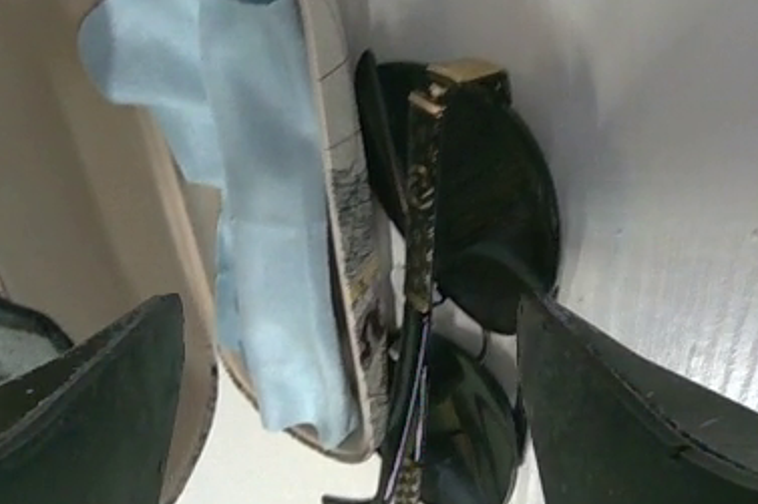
distance gripper fingertips→the light blue cloth located at (242, 163) in meters? Something like 0.042 metres.
Please check if the fingers are aligned to the sunglasses located at (491, 213) within 0.05 metres. yes
Q: lateral offset of the open case located at (5, 113) from the end effector's fingertips. [meters] Roughly 0.072 metres left.
Estimate how much forward motion is left before the fingertips come level with the open case located at (5, 113). [meters] About 0.039 metres.
How far is it, along the gripper's heading, from the fingertips to the sunglasses located at (491, 213) in meters? About 0.018 metres.
